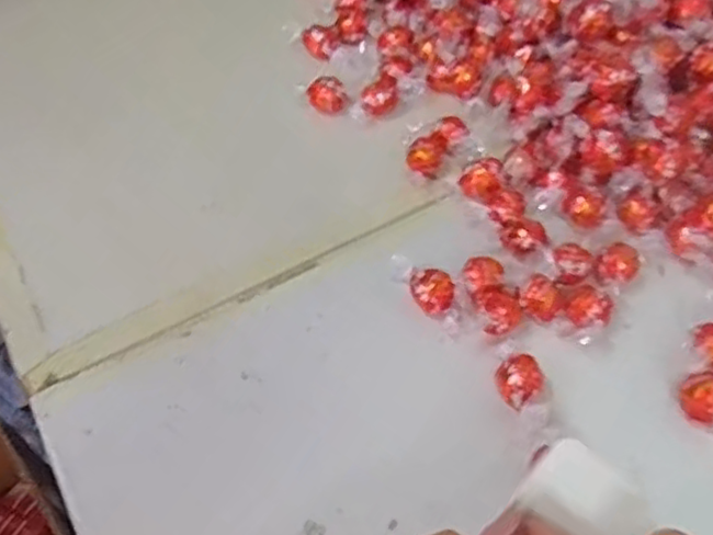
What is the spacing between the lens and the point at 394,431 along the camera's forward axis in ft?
1.48

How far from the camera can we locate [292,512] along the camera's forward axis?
1.388 feet

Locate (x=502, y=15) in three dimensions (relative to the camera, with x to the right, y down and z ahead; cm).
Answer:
(12.3, -21.2, 62.1)

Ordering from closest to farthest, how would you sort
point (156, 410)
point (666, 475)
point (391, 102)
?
point (666, 475), point (156, 410), point (391, 102)

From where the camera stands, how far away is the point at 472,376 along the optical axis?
1.526 feet

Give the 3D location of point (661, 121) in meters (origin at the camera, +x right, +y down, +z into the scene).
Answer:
(0.207, -0.099, 0.500)

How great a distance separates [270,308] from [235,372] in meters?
0.05

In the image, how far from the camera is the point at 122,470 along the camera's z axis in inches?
17.27

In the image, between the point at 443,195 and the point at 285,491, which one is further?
the point at 443,195

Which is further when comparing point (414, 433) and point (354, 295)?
point (354, 295)

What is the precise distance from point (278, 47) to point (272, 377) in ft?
1.06

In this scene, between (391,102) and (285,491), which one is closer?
(285,491)

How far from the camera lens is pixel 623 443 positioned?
0.43 meters

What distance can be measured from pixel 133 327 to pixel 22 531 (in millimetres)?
657

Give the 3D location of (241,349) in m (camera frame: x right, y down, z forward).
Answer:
(-0.076, 0.054, 0.488)

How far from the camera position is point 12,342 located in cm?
49.2

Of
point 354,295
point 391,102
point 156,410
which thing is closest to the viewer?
point 156,410

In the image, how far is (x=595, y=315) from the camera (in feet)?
1.52

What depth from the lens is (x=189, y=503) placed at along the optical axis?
0.43 metres

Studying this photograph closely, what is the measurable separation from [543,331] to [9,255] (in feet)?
1.25

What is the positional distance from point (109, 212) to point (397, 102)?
243mm

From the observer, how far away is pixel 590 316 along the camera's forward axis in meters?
0.46

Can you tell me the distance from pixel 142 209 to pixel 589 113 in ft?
1.10
